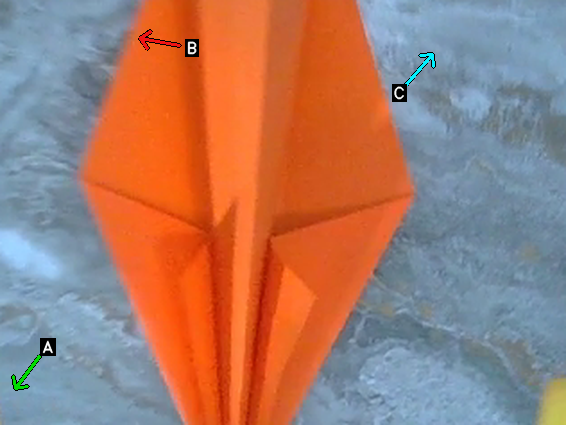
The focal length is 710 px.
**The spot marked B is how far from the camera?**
10.2 inches

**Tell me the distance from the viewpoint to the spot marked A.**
10.2 inches

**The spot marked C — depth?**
11.4 inches

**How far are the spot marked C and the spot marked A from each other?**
8.2 inches

